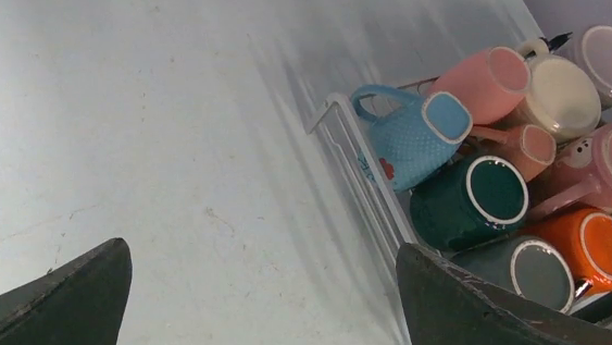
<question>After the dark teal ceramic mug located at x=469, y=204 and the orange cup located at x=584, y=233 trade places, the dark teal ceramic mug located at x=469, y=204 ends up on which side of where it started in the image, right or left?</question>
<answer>Right.</answer>
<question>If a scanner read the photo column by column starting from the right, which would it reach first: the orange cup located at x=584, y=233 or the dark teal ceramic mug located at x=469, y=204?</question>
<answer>The orange cup.</answer>
